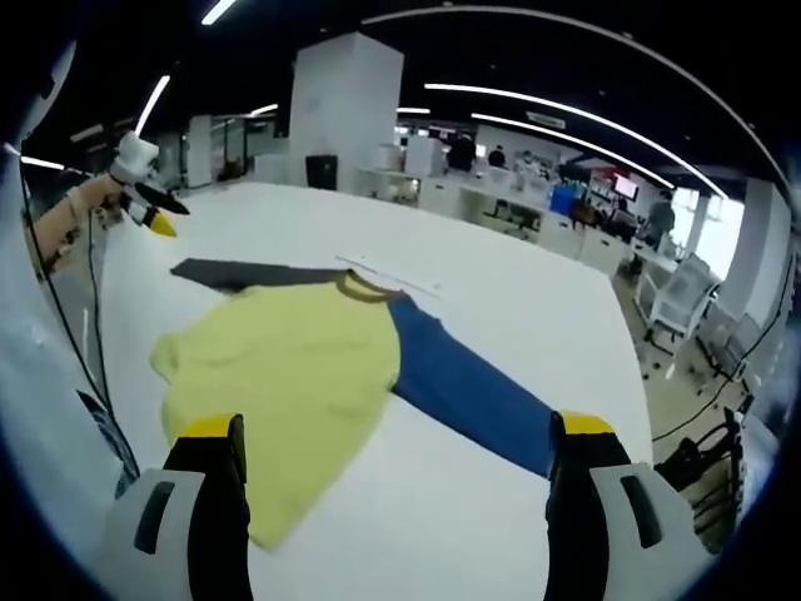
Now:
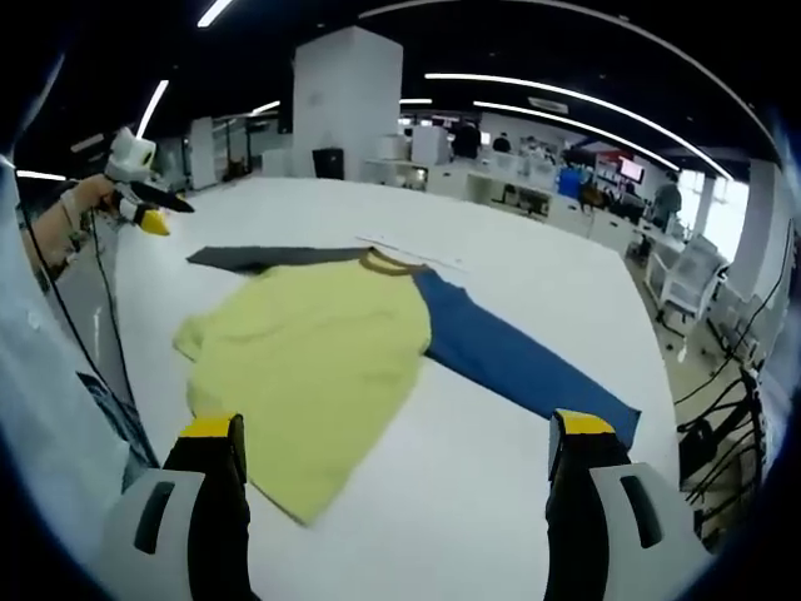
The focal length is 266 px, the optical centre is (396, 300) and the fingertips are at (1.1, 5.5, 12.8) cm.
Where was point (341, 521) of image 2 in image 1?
[303, 548]
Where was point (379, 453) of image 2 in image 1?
[342, 487]
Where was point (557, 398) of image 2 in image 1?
[527, 441]
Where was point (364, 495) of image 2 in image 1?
[328, 523]
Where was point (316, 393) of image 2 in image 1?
[282, 425]
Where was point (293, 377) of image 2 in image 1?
[261, 407]
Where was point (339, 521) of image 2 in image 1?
[301, 548]
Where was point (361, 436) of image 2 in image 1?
[323, 470]
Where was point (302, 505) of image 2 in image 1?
[265, 531]
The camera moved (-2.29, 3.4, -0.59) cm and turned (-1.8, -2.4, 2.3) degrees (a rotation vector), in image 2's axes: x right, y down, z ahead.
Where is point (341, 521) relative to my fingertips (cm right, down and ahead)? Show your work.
In image 1: (303, 548)
Lens distortion: too large to triangulate
Depth ≈ 15.5 cm
Right of the camera ≈ -4.4 cm
Down from the camera ≈ 17.9 cm
Offset = (right, down, depth) − fingertips = (-4.4, 17.9, 15.5) − (1.1, 5.5, 12.8) = (-5.5, 12.4, 2.7) cm
Is that point where the fingertips would close? no
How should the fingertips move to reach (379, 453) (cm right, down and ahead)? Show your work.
In image 1: (342, 487)
Lens distortion: too large to triangulate
Depth ≈ 21.4 cm
Right of the camera ≈ -1.5 cm
Down from the camera ≈ 14.1 cm
Offset = (right, down, depth) − fingertips = (-1.5, 14.1, 21.4) − (1.1, 5.5, 12.8) = (-2.6, 8.6, 8.6) cm
Is that point where the fingertips would close? no
